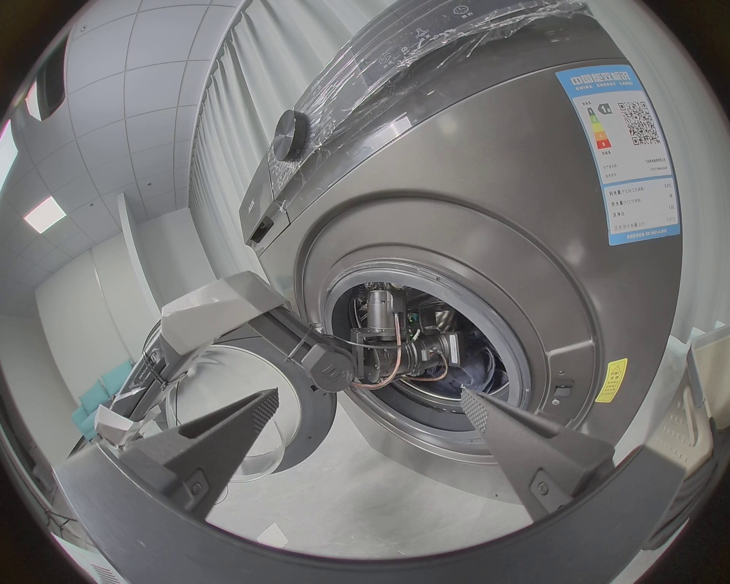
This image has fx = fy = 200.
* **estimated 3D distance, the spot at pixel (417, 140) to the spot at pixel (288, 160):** 14.7 centimetres
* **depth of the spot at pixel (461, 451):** 26.5 centimetres
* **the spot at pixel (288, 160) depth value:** 18.9 centimetres
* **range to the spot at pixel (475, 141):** 9.8 centimetres
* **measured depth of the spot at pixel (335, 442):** 66.7 centimetres
